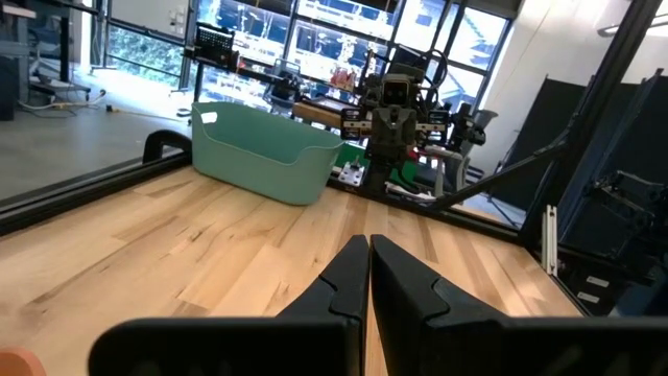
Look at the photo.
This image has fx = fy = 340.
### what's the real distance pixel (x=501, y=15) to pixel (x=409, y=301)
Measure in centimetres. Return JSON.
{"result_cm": 517.2}

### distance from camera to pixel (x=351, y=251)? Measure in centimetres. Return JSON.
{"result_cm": 9.1}

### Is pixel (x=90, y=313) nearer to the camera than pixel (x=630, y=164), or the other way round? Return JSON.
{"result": "pixel (x=90, y=313)"}

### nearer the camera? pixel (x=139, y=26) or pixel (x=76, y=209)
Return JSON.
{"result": "pixel (x=76, y=209)"}

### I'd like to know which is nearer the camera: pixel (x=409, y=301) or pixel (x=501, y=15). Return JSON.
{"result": "pixel (x=409, y=301)"}

